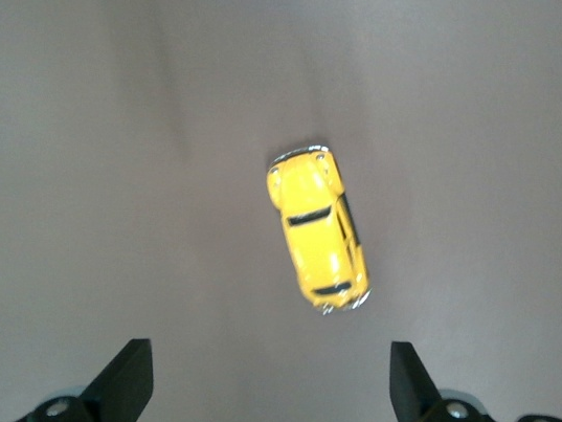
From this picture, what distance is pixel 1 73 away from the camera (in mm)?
296

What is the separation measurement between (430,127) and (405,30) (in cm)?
6.2

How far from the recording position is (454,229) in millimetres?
266

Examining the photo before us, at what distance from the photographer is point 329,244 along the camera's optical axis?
252 mm

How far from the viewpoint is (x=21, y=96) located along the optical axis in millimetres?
297

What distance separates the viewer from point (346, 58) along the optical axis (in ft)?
0.834

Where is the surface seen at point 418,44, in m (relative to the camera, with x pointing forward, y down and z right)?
(0.245, -0.104, 0.085)

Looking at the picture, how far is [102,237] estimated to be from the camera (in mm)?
310

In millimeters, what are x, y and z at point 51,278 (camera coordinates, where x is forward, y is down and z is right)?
(325, 52, -179)

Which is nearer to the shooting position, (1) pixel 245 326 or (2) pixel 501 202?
(2) pixel 501 202

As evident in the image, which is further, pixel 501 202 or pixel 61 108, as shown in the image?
pixel 61 108

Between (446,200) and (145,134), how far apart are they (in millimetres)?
211

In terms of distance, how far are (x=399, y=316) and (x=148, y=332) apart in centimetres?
19.1

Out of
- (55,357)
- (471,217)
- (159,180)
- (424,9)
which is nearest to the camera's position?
(424,9)

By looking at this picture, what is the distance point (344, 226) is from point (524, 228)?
119 mm

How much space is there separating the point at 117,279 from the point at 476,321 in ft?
0.869

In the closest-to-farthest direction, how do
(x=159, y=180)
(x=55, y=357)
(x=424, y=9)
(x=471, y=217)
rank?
(x=424, y=9) → (x=471, y=217) → (x=159, y=180) → (x=55, y=357)

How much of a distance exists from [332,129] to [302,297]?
122 millimetres

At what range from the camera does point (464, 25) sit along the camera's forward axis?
238 millimetres

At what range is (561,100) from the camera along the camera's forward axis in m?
0.237

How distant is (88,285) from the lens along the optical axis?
1.052 ft

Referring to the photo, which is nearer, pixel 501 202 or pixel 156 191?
pixel 501 202

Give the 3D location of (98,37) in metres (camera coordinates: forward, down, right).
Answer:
(0.278, -0.118, -0.124)
